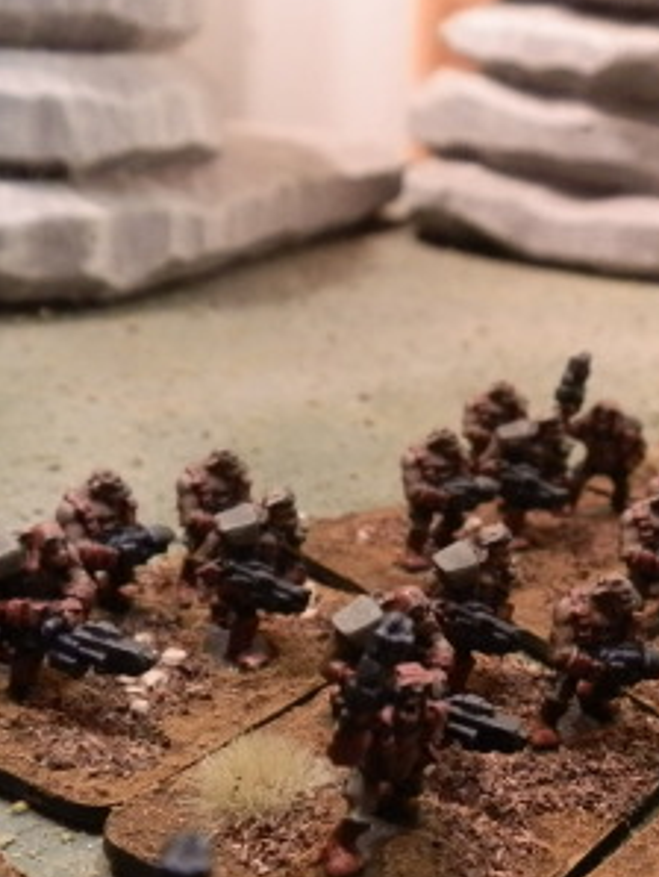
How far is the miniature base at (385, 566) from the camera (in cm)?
16.7
